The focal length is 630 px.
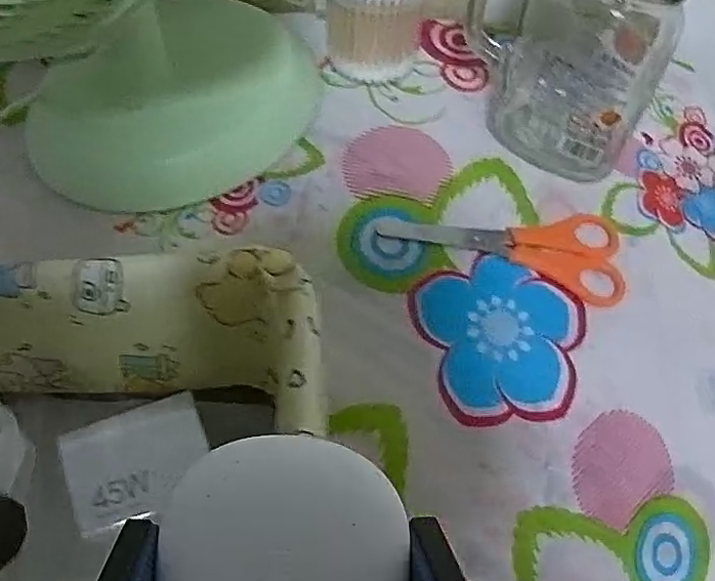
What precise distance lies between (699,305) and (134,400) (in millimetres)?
283

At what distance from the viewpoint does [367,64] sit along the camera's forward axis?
13.86 inches

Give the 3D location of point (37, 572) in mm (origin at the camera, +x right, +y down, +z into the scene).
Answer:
(-128, 112, 211)

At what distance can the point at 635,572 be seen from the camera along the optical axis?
23.3 centimetres

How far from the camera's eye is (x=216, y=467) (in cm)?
10.7

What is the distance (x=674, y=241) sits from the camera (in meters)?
0.319

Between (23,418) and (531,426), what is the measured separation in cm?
22.2

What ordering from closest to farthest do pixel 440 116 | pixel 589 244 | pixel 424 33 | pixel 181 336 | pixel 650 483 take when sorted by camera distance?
pixel 181 336 < pixel 650 483 < pixel 589 244 < pixel 440 116 < pixel 424 33

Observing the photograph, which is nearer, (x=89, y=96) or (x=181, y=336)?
(x=181, y=336)

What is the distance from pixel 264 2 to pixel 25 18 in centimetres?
25.1

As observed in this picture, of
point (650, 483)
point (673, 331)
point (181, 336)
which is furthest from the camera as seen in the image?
point (673, 331)

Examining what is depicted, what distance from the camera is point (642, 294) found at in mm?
300

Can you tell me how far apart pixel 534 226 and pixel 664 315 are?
0.081m

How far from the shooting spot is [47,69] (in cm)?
36.7

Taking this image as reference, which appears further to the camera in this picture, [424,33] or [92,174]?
[424,33]

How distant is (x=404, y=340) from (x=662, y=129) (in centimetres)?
23.4

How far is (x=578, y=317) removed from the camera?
29.2cm

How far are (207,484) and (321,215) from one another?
21.7 centimetres

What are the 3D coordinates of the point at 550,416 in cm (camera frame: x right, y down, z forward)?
(8.6, 5.3, 26.5)

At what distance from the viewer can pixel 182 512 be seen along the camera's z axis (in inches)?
4.09

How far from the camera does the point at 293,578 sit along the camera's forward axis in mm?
100

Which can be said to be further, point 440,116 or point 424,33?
point 424,33

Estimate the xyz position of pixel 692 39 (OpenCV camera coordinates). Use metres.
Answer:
(0.256, -0.196, 0.404)
